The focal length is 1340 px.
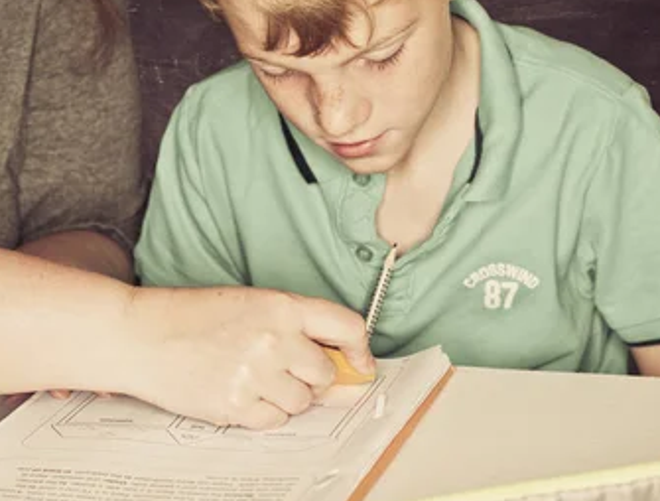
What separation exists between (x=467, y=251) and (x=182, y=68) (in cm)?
76

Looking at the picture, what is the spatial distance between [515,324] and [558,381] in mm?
296

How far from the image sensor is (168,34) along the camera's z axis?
1919mm

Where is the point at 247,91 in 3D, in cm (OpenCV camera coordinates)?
(-9, -16, 139)

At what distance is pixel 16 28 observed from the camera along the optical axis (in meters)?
1.38

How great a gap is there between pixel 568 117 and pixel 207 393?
515 mm

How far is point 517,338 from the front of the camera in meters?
1.31

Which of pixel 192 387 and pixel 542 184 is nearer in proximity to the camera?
pixel 192 387

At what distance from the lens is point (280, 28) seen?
1086 millimetres

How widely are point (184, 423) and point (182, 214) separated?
480 millimetres

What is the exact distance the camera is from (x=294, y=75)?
3.72 ft

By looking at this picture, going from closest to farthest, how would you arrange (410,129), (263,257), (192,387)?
(192,387)
(410,129)
(263,257)

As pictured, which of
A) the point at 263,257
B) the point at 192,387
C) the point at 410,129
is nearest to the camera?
the point at 192,387

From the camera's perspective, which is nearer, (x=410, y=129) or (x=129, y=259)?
(x=410, y=129)

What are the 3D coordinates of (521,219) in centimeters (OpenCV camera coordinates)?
(18, -3, 129)

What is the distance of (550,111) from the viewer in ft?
4.24

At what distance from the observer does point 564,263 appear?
4.26 feet

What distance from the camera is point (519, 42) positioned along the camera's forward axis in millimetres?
1323

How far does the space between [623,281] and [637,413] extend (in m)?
0.34

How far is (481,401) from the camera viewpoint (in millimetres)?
983

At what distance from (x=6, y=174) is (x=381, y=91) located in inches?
19.2

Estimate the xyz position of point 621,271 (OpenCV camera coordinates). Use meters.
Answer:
(0.27, 0.02, 1.27)
